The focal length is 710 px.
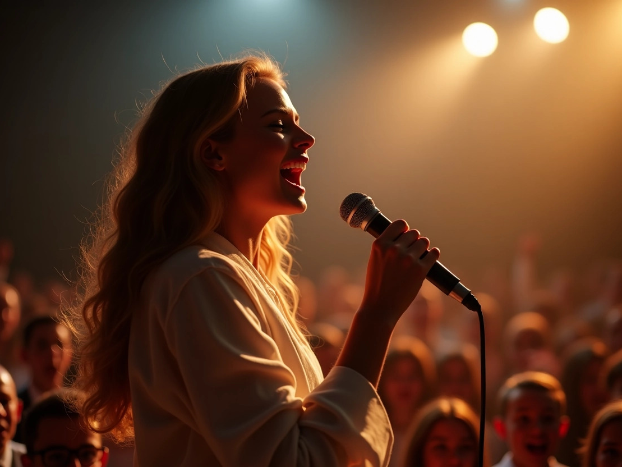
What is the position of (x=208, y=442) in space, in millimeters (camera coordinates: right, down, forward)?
(-163, 331, 1129)

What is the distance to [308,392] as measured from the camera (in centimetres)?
133

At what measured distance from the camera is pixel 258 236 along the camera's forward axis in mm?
1550

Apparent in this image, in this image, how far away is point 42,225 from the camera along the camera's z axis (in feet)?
31.9

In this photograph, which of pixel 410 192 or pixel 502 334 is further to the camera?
pixel 410 192

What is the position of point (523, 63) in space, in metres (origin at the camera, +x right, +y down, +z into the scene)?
(2.47, -1.99, 8.30)

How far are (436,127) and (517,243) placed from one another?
96.4 inches

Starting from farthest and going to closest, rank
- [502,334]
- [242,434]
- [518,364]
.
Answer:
[502,334]
[518,364]
[242,434]

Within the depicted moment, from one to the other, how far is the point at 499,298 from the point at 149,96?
4354 millimetres

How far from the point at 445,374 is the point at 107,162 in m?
5.74

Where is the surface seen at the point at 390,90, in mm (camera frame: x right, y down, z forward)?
(896, -1617, 8054)

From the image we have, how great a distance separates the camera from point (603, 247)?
10194 mm

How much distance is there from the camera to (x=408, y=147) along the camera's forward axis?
9421 mm

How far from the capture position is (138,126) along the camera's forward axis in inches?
62.0

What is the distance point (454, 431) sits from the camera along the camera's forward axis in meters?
2.81

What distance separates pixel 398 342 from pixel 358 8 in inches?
189

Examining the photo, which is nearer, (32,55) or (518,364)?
(518,364)

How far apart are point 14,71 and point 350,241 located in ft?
16.4

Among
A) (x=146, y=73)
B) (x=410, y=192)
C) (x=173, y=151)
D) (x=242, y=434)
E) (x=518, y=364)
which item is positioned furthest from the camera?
(x=410, y=192)

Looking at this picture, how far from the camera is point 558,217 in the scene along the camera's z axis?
10.2m

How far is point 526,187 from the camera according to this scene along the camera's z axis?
973 cm

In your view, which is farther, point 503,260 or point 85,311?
point 503,260

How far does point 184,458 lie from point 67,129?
8.40 metres
